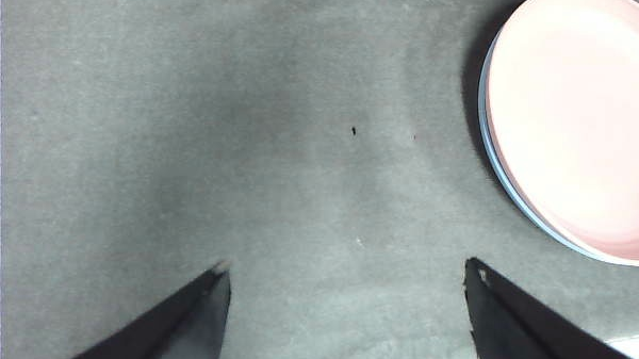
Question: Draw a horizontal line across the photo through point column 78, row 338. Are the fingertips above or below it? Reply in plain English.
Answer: The fingertips appear above point column 78, row 338 in the photo.

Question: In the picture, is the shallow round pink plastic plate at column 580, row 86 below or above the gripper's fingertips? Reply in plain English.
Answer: In the picture, the shallow round pink plastic plate at column 580, row 86 is above the gripper's fingertips.

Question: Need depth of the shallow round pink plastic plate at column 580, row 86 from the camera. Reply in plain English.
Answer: Estimated at 37.2 centimetres.

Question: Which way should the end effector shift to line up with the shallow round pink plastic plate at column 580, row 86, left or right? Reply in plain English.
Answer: Going by the photo, right.

